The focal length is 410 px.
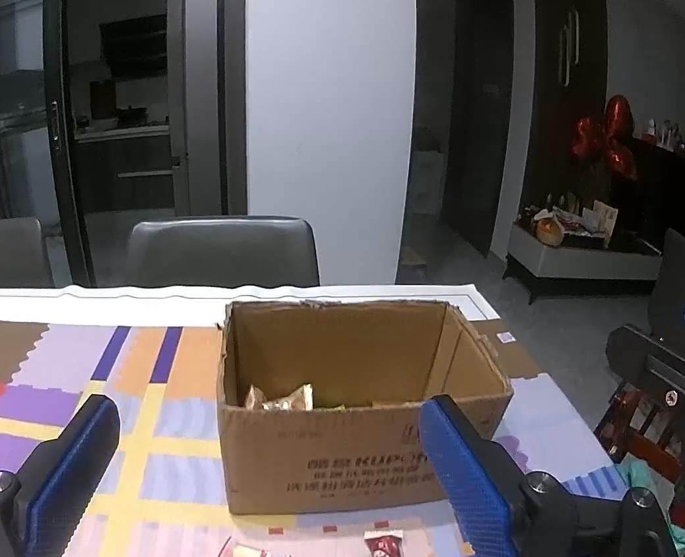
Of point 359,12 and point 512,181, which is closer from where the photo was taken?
point 359,12

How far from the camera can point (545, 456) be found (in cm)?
41.2

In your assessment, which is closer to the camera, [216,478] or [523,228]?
[216,478]

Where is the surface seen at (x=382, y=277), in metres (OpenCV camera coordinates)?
(0.161, -0.004, 1.631)

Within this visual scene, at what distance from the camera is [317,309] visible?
39.2cm

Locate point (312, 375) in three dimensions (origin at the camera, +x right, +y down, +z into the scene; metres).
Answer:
(-0.031, 0.104, 0.428)

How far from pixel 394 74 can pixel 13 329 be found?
1.331 meters

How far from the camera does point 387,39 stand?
122.1 cm

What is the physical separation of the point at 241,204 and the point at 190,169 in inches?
12.61

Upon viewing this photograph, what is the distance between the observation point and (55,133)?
1190mm

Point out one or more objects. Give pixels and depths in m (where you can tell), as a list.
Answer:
- gold-brown packet (298, 400)
- box (340, 465): 0.296 m
- green packet (334, 408)
- patterned tablecloth (156, 433): 0.393 m

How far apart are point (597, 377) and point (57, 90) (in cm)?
267.6

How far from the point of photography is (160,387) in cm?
46.1

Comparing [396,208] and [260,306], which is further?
[396,208]

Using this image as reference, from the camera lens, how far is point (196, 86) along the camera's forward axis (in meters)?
1.330

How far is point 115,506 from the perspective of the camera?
298 mm

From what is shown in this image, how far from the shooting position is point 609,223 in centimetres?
223.4

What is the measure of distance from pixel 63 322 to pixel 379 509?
56.6cm
